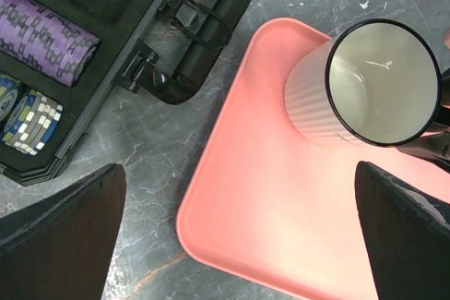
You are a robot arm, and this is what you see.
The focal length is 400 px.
- the pink tray at pixel 267,222 left-right offset (millimeters): right: 24
